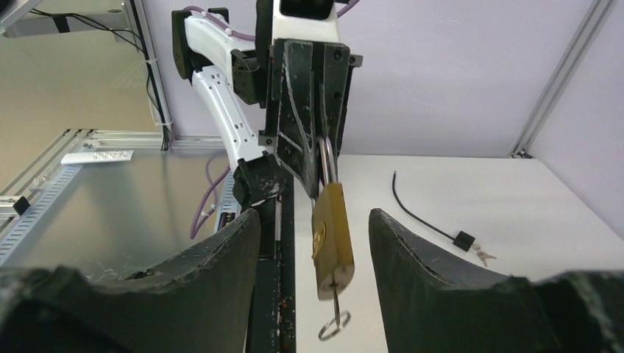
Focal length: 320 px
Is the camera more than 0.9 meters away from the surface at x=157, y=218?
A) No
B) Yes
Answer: A)
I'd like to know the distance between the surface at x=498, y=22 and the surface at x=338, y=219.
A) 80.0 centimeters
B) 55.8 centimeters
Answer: A)
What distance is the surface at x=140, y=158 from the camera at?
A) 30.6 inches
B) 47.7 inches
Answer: A)
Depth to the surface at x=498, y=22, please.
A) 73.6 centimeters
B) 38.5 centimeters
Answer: A)
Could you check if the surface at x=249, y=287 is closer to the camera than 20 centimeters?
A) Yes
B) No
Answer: A)
